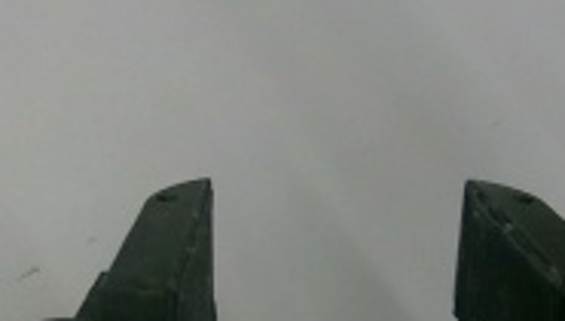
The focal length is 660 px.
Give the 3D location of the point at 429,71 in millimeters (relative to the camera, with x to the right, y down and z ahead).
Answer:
(45, -27, 205)

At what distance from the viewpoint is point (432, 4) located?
211 millimetres

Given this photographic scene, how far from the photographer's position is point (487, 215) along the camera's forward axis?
0.09 metres

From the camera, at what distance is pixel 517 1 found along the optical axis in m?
0.21

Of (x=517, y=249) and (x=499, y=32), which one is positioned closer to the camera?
(x=517, y=249)

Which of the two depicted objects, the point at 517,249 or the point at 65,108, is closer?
the point at 517,249

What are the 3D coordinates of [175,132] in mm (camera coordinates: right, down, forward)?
(-31, -8, 195)

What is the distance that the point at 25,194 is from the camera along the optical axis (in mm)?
187

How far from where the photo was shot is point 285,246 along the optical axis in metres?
0.19

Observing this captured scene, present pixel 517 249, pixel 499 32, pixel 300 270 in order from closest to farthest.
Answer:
1. pixel 517 249
2. pixel 300 270
3. pixel 499 32

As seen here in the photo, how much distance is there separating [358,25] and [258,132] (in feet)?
0.15

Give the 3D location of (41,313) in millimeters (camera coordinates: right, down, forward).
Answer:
(-66, 42, 179)

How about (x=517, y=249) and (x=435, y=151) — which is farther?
(x=435, y=151)

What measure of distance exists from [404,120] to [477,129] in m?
0.02

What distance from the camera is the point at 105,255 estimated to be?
0.18 meters

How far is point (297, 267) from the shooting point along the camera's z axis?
0.614 feet

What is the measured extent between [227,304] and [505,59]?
0.11m

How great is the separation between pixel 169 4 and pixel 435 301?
4.67 inches

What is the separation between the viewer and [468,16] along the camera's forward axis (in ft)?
0.69

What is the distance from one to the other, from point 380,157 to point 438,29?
46mm

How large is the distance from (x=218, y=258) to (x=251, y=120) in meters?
0.04

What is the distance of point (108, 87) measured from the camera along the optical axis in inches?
7.77

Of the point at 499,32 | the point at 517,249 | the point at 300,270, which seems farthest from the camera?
the point at 499,32
